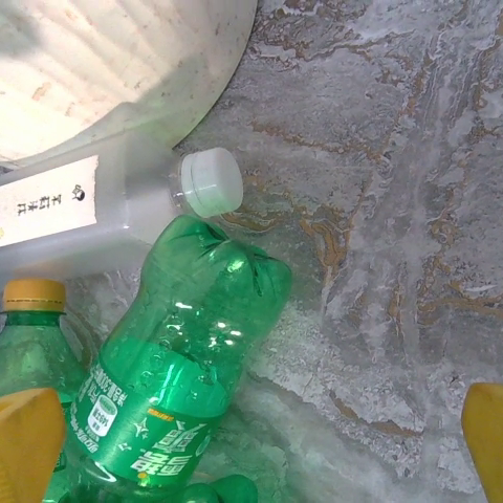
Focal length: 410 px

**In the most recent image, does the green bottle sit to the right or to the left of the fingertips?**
left

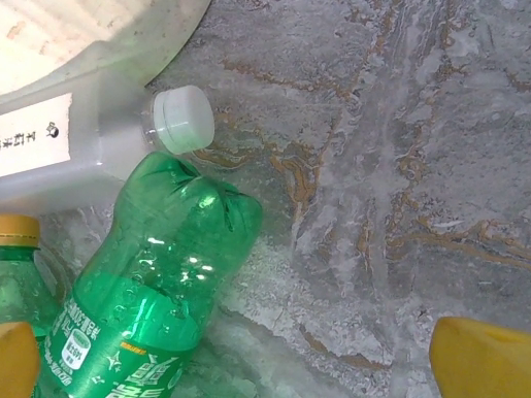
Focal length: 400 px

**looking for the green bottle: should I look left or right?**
left

